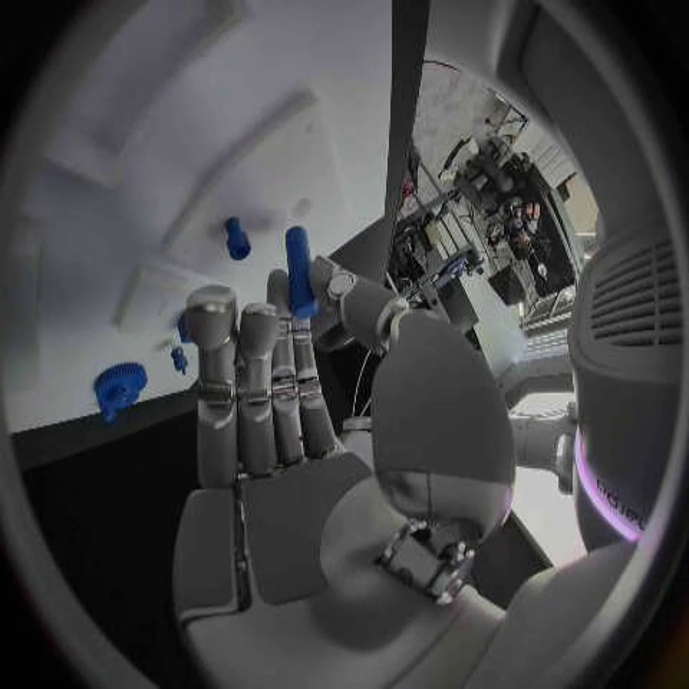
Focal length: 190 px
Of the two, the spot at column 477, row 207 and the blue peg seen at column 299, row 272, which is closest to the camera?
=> blue peg seen at column 299, row 272
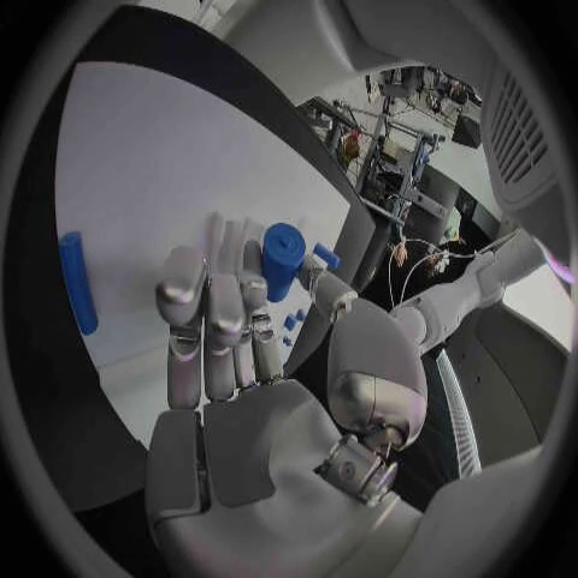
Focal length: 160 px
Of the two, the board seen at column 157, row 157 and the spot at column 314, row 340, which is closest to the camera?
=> board seen at column 157, row 157
